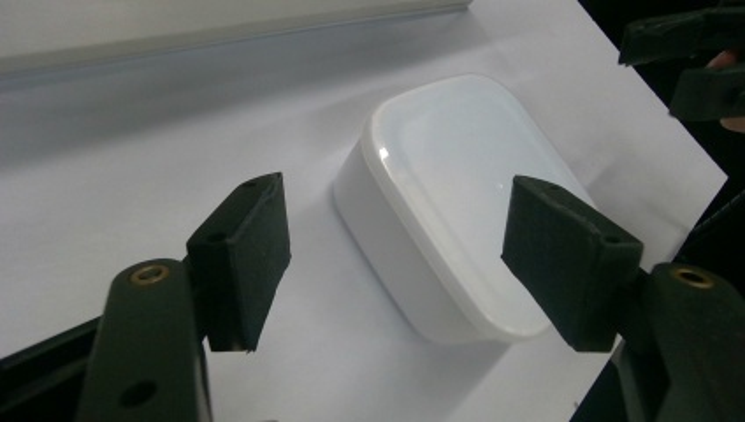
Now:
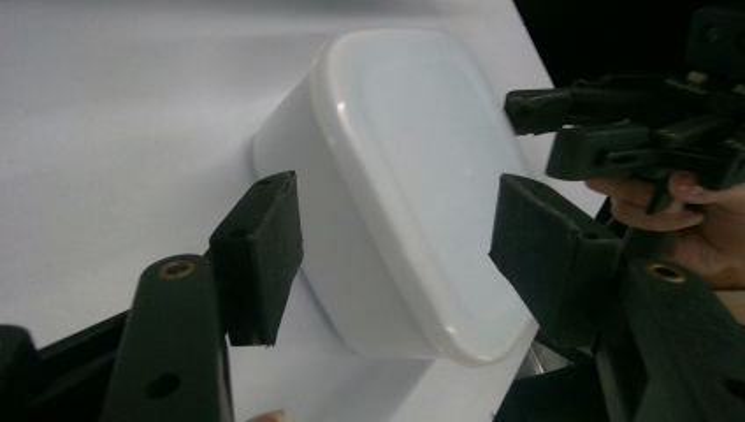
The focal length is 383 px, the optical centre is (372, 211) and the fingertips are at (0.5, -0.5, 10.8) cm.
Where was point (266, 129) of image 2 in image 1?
[341, 174]
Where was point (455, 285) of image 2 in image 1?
[491, 279]
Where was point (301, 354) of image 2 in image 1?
[382, 344]
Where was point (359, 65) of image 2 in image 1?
[395, 117]
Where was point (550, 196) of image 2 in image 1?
[568, 199]
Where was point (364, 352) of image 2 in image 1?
[436, 340]
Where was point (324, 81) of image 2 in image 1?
[369, 133]
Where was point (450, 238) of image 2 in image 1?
[484, 241]
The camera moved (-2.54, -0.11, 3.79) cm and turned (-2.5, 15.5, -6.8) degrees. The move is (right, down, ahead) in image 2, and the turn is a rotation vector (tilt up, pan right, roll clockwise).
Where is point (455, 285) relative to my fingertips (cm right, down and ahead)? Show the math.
Match in image 1: (491, 279)
Lens distortion: small
Corrected for the turn = (491, 279) rotated by (2.5, -15.5, 6.8) degrees = (376, 266)
Parallax in x = 376 - 455 = -79 px
Pixels from centre = 376 - 372 = 4 px
Depth = (focal length * move right - pixels from centre * move ahead) / parallax = (383 * (-2.54) - 4 * 3.79) / (-79) = (-972.82 - 15.16) / (-79) = -987.98 / (-79) = 12.5 cm
Right of the camera = (x - centre x) * depth / focal length = (455 - 372) * 12.5 / 383 = 2.7 cm
Down from the camera = (y - centre y) * depth / focal length = (285 - 211) * 12.5 / 383 = 2.4 cm
Offset = (right, down, depth) - fingertips = (2.7, 2.4, 12.5) - (0.5, -0.5, 10.8) = (2.2, 2.9, 1.7) cm
Between the fingers? no
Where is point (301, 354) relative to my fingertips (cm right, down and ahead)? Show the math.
Match in image 1: (382, 344)
Lens distortion: small
Corrected for the turn = (382, 344) rotated by (2.5, -15.5, 6.8) degrees = (262, 324)
Parallax in x = 262 - 301 = -39 px
Pixels from centre = 262 - 372 = -110 px
Depth = (focal length * move right - pixels from centre * move ahead) / parallax = (383 * (-2.54) - (-110) * 3.79) / (-39) = (-972.82 - (-416.9)) / (-39) = -555.92 / (-39) = 14.3 cm
Right of the camera = (x - centre x) * depth / focal length = (301 - 372) * 14.3 / 383 = -2.7 cm
Down from the camera = (y - centre y) * depth / focal length = (354 - 211) * 14.3 / 383 = 5.3 cm
Offset = (right, down, depth) - fingertips = (-2.7, 5.3, 14.3) - (0.5, -0.5, 10.8) = (-3.2, 5.8, 3.5) cm
Between the fingers? no
